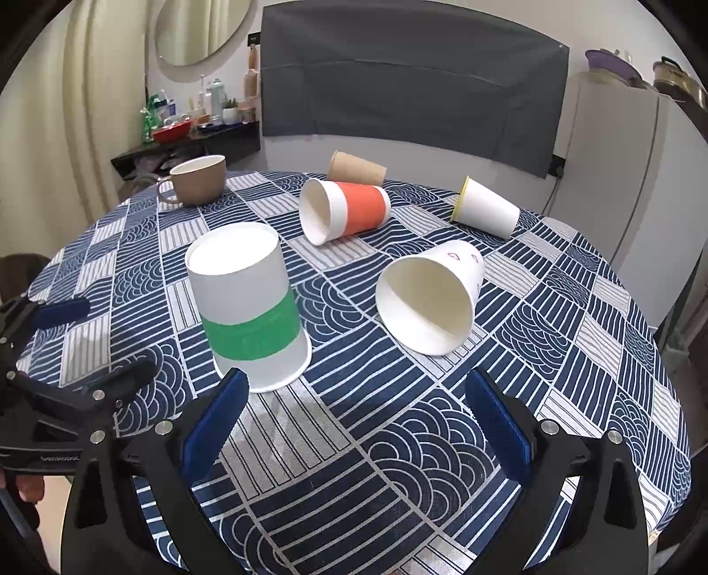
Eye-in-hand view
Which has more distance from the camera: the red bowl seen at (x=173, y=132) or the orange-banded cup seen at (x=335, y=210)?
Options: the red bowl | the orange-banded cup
the red bowl
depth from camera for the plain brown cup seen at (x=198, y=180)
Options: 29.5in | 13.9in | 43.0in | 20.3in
13.9in
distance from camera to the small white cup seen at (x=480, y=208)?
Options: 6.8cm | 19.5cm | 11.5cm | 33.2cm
33.2cm
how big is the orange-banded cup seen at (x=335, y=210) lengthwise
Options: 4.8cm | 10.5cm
10.5cm
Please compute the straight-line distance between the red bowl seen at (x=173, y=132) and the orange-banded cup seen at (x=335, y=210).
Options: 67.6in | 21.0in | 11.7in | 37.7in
37.7in
